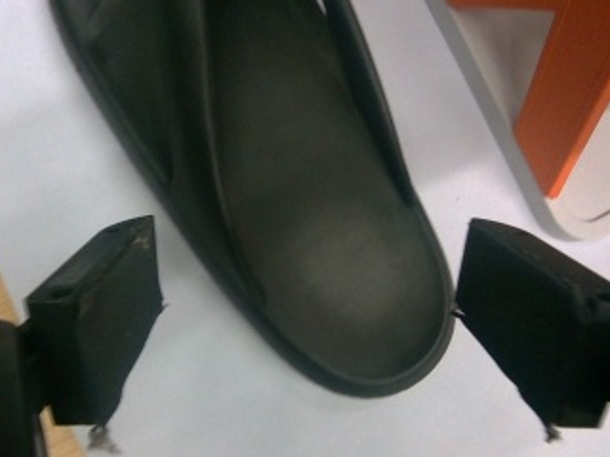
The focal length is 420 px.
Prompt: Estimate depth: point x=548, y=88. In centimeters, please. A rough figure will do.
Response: 18

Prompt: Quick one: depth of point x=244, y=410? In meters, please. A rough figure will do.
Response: 0.19

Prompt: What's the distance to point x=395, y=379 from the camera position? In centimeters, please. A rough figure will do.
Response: 18

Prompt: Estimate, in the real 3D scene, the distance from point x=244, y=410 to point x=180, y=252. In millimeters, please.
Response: 81

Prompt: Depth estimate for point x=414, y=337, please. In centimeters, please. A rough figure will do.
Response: 19

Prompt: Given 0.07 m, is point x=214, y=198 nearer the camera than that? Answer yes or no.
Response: no

